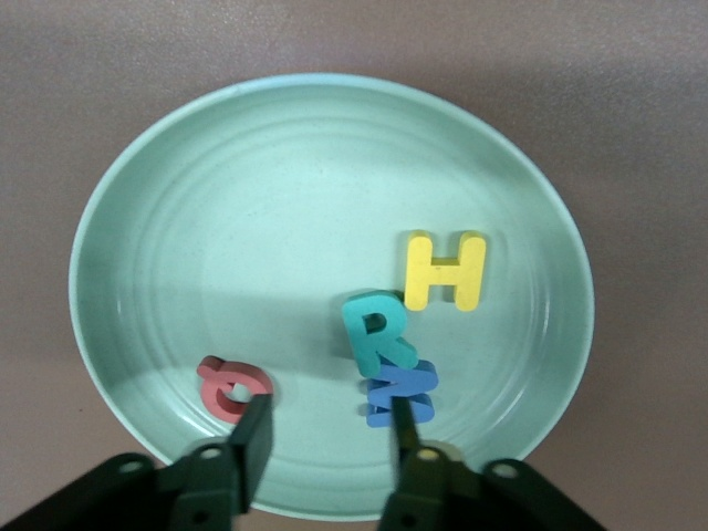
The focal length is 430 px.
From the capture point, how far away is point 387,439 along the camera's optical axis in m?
0.214

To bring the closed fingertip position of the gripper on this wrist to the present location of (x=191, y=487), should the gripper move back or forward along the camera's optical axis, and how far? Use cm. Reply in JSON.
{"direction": "back", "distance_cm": 6.7}

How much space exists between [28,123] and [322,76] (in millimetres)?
120

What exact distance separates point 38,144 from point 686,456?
0.331 metres

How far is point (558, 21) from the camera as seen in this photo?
140 millimetres

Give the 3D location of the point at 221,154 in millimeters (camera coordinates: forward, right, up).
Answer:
(154, -49, 42)

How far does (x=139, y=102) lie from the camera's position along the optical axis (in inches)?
6.16

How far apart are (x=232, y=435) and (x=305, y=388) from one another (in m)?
0.077

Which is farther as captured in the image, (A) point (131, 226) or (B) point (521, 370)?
(B) point (521, 370)

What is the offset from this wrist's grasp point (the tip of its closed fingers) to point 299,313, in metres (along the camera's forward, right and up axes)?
(0.023, -0.015, 0.043)

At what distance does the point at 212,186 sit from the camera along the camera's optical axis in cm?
16.2

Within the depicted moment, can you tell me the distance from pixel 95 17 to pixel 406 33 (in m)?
0.106

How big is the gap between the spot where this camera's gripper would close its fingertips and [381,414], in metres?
0.042

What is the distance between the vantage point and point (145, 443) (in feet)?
0.621

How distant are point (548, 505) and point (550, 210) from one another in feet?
0.289

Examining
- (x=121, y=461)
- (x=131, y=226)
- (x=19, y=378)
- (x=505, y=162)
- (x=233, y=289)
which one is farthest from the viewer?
(x=19, y=378)

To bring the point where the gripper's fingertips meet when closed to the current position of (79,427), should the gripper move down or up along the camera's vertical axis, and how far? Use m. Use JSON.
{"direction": "down", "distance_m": 0.022}

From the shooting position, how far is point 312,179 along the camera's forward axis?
0.530 feet

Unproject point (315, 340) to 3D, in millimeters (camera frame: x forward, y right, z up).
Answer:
(193, -19, -31)

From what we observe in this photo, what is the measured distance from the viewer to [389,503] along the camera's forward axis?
90 mm

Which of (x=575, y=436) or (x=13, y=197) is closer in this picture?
(x=13, y=197)

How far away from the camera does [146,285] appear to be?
178 millimetres

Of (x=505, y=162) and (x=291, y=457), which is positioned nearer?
(x=505, y=162)

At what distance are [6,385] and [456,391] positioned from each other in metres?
0.227

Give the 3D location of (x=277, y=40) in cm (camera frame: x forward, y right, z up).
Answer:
(14.6, -2.8, 7.9)

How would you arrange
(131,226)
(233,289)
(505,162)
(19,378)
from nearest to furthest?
(505,162) < (131,226) < (233,289) < (19,378)

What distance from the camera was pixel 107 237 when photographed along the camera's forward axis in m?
0.157
